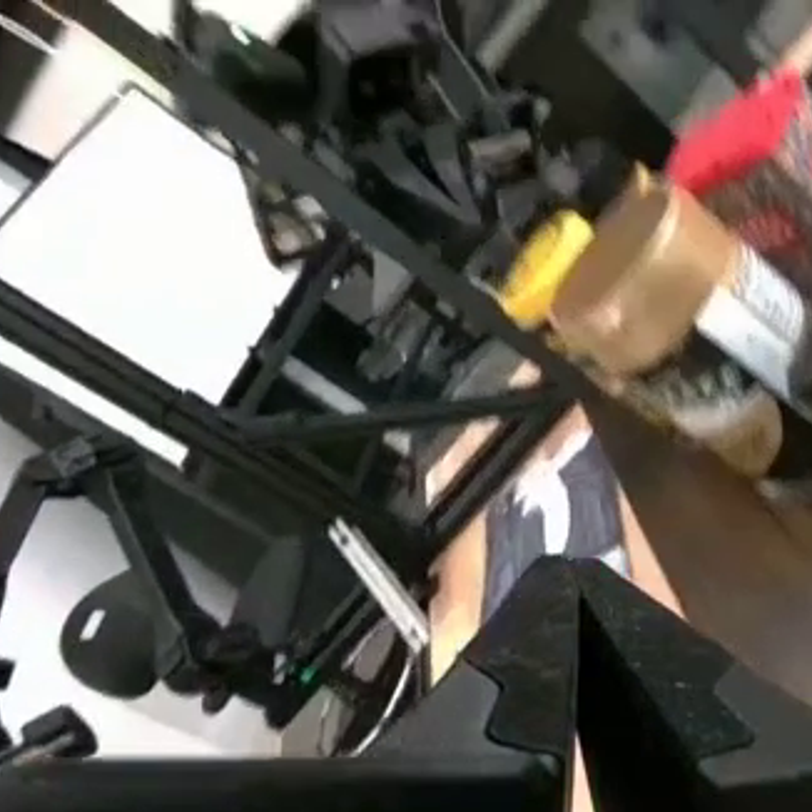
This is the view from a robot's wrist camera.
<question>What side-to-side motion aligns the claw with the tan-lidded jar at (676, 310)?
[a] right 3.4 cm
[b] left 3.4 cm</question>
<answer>[a] right 3.4 cm</answer>
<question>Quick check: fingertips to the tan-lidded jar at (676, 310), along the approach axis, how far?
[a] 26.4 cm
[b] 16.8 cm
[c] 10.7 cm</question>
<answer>[c] 10.7 cm</answer>
